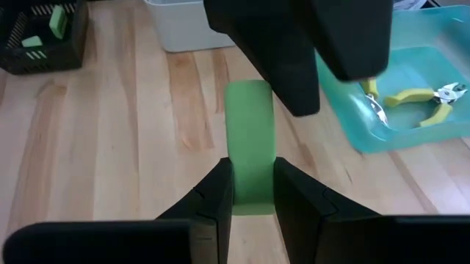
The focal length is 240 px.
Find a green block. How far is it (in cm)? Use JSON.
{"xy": [248, 94], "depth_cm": 10.8}
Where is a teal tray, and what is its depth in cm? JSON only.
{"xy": [429, 47], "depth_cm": 40.0}
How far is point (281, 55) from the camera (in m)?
0.105
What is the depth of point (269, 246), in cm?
23.0
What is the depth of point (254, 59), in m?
0.109
